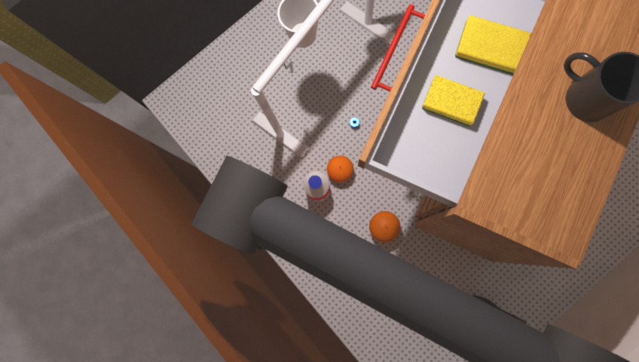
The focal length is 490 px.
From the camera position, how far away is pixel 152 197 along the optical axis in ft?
3.51

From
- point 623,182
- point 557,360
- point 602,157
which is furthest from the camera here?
point 623,182

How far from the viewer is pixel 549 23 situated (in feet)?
2.62

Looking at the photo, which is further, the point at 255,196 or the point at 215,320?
the point at 215,320

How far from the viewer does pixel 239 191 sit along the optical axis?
2.215 ft

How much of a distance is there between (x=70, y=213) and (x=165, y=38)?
1.34 m

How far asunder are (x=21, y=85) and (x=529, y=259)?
952mm

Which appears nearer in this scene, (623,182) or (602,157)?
(602,157)

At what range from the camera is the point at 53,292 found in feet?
6.90

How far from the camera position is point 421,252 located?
1.19 m

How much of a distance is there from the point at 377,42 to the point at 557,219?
2.269 feet

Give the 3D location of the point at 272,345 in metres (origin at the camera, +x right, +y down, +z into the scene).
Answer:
(-0.098, 0.341, 1.016)

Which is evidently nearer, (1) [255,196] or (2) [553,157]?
(1) [255,196]

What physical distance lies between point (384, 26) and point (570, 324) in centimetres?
83.0

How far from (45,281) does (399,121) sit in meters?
1.89

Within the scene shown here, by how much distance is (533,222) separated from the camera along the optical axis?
0.76 metres

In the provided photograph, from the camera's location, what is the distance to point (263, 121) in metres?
1.24

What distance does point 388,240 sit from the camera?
1.14 m

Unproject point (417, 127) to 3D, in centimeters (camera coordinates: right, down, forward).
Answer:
(17.4, -9.4, 87.0)

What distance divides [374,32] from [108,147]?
0.70 metres

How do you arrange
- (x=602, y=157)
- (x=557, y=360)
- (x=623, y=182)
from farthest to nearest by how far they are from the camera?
(x=623, y=182) > (x=602, y=157) > (x=557, y=360)

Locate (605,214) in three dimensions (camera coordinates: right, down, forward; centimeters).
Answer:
(68.6, 8.0, 117.7)

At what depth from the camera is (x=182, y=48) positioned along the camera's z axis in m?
1.21
